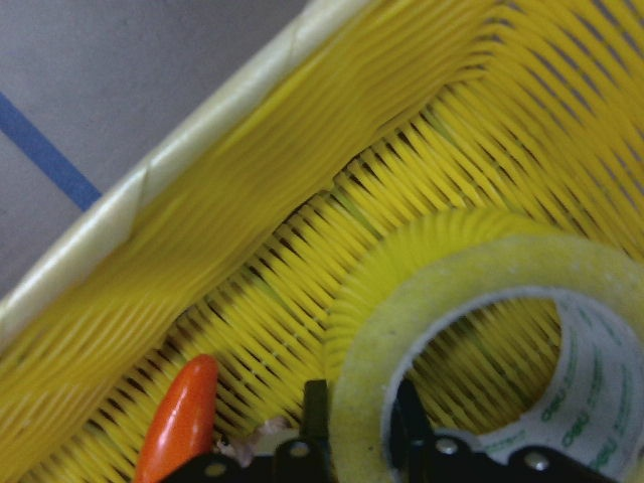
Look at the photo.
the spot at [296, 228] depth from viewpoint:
170 millimetres
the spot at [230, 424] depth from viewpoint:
183 millimetres
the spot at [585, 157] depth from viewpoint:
165 millimetres
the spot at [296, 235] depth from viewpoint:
170 millimetres
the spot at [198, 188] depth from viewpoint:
117 millimetres
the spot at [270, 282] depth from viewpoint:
173 millimetres
